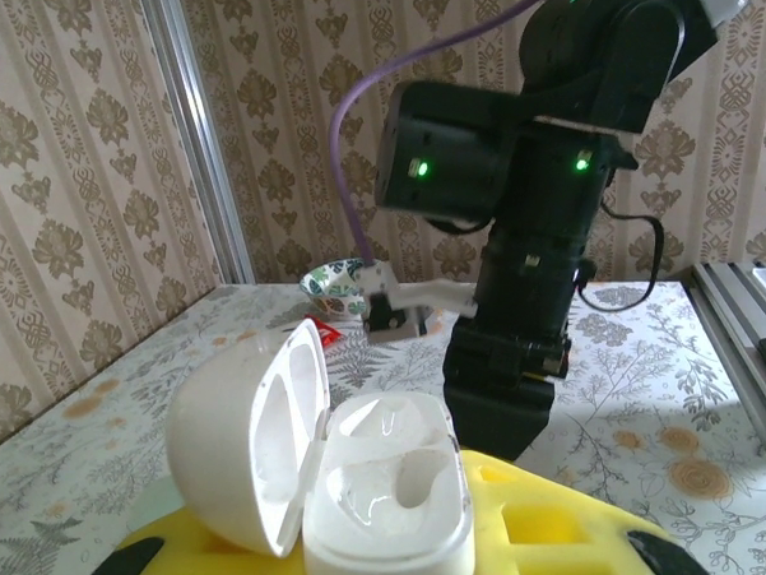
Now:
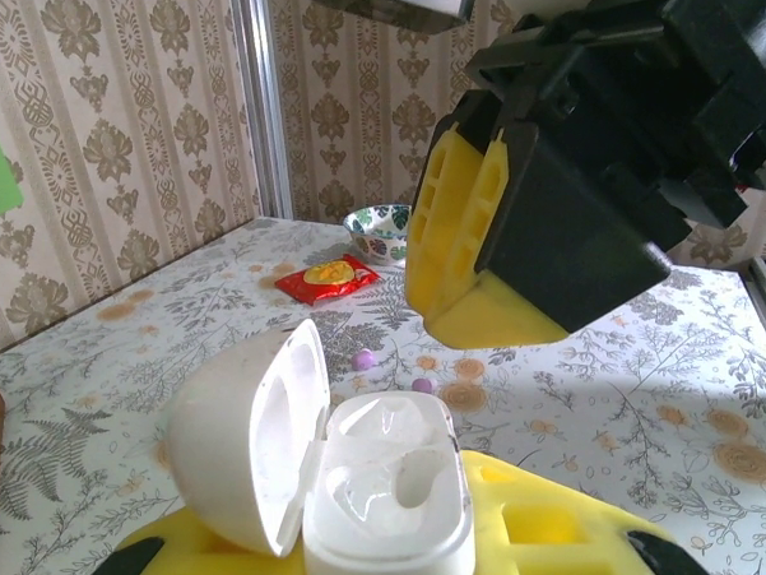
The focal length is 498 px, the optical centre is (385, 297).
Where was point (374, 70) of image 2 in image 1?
[312, 133]
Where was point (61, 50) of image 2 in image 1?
[0, 161]
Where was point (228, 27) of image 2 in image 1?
[166, 110]
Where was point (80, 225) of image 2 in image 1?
[37, 325]
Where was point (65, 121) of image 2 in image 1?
[11, 228]
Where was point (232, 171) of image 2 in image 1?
[188, 245]
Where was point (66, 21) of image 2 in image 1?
[2, 133]
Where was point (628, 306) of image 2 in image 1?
[580, 331]
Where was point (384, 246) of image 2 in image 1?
[341, 304]
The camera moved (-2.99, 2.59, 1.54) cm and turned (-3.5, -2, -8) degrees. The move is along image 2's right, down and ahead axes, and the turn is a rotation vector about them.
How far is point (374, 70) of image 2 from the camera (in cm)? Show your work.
Same point in image 1: (312, 133)
Lens distortion: small
With the camera's turn undone = (312, 133) rotated by (3.5, 2, 8) degrees = (354, 92)
Shift in y = 92 - 70 = 22 px
Pixels from centre = 92 - 297 = -205 px
Depth = (focal length * move down - pixels from centre * move ahead) / shift = (498 * 2.59 - (-205) * 1.54) / 22 = (1289.82 - (-315.7)) / 22 = 1605.52 / 22 = 73.0 cm
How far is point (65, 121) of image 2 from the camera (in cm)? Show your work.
Same point in image 1: (11, 228)
Lens distortion: small
With the camera's turn undone = (11, 228) rotated by (3.5, 2, 8) degrees = (48, 149)
Shift in y = 149 - 121 = 28 px
Pixels from centre = 149 - 297 = -148 px
Depth = (focal length * move down - pixels from centre * move ahead) / shift = (498 * 2.59 - (-148) * 1.54) / 28 = (1289.82 - (-227.92)) / 28 = 1517.74 / 28 = 54.2 cm
